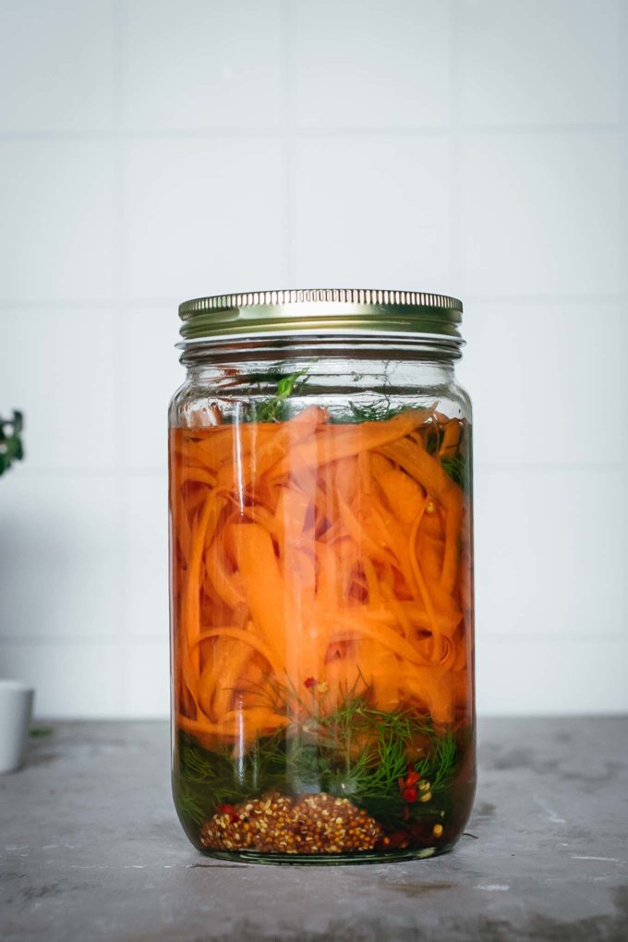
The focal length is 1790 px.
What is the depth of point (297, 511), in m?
0.545
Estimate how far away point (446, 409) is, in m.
0.571
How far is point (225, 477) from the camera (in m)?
0.554
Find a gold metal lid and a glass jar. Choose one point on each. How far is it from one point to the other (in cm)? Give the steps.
Gold metal lid: pixel (320, 314), depth ~ 54.3 cm
Glass jar: pixel (320, 577), depth ~ 54.4 cm
Difference across the image ~ 8.0 cm
Depth difference = 54.4 - 54.3 = 0.1 cm
Total distance = sqrt(difference across the image**2 + depth difference**2) = sqrt(8.0**2 + 0.1**2) = 8.0 cm
